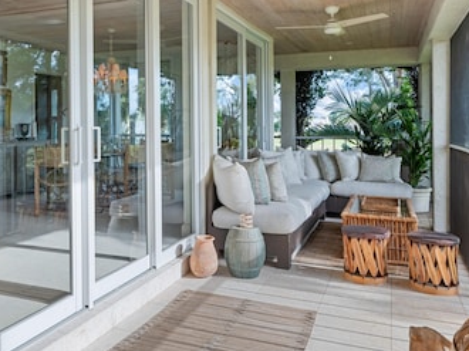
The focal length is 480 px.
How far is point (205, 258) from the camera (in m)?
4.016
